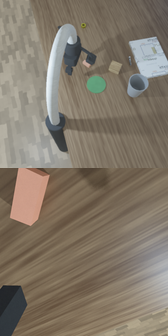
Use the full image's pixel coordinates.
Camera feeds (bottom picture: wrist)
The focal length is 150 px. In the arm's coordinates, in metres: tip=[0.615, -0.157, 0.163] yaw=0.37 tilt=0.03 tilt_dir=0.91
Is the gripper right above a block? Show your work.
Block: at (28, 195)
Where the gripper would land: (100, 248)
Offset right in the image ≈ -0.054 m
Offset up in the image ≈ 0.055 m
Image right, in the arm's axes = (cos(yaw), sin(yaw)) = (cos(0.37), sin(0.37)) = (0.932, 0.362)
Image up, in the arm's axes = (-sin(yaw), cos(yaw)) = (-0.362, 0.932)
Move = offset right × image right + offset up × image up = -0.054 × (0.932, 0.362) + 0.055 × (-0.362, 0.932) = (-0.070, 0.032) m
Target = tip + move = (0.615, -0.157) + (-0.070, 0.032) = (0.545, -0.125) m
Length of the move = √((-0.070)² + 0.032²) = 0.077 m
Lined up (within 0.02 m)? 0.077 ≥ 0.02, so no
